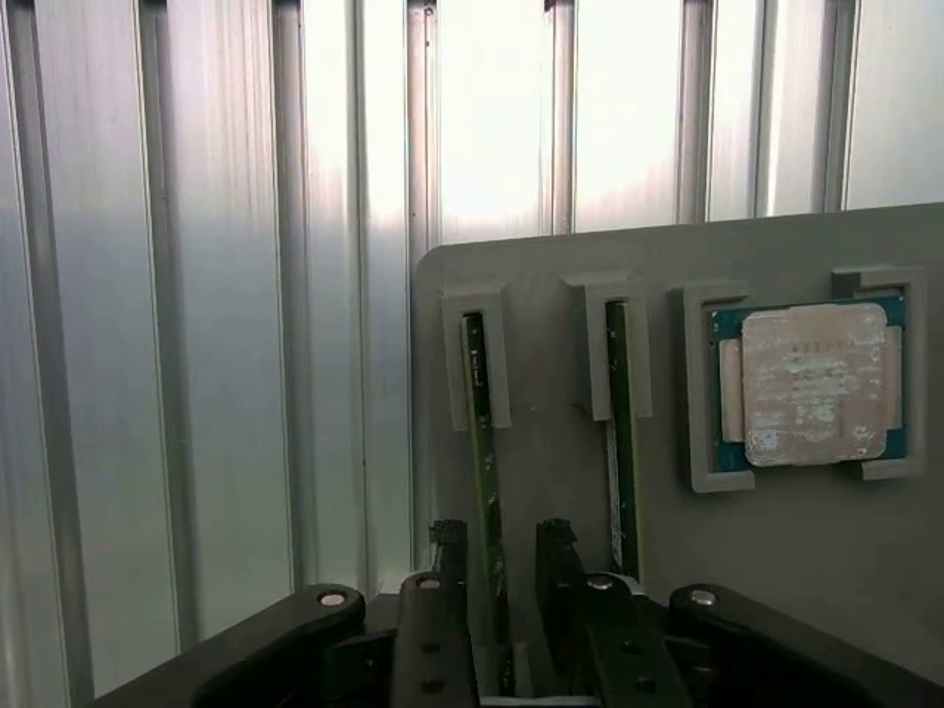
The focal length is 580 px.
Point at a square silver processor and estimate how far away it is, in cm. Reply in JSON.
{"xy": [814, 368], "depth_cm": 15.5}
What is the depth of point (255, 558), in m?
0.19
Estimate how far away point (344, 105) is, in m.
0.17
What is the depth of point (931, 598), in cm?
17.4
